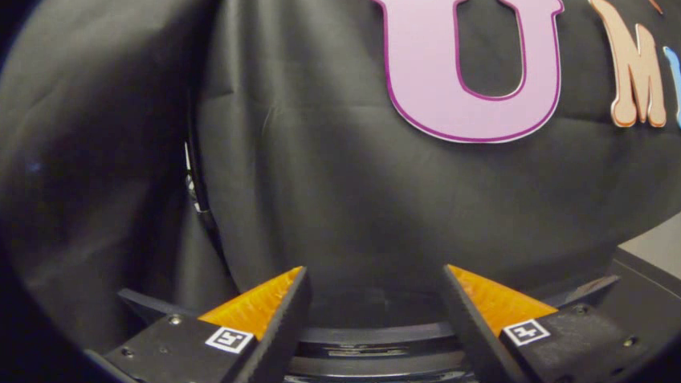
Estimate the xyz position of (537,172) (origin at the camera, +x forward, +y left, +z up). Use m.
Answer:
(0.298, -0.278, 0.025)

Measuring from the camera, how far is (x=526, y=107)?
27.3 cm

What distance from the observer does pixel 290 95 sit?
32.7 centimetres

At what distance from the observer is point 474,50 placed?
0.869ft

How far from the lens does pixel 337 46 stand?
30.4 cm

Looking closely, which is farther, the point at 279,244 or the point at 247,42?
the point at 279,244

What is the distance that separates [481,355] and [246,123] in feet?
1.151

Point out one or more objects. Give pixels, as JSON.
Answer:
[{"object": "washing machine", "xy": [373, 349]}]

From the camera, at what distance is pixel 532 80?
256 mm

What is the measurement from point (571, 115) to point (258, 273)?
53.9 cm

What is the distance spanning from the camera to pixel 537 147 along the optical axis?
28.8 cm

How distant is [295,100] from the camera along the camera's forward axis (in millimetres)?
329

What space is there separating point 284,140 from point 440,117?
208 mm

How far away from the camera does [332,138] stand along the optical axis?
0.339m

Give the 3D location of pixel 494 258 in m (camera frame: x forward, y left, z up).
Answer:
(0.342, -0.229, -0.124)

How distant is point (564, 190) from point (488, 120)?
7.23 inches
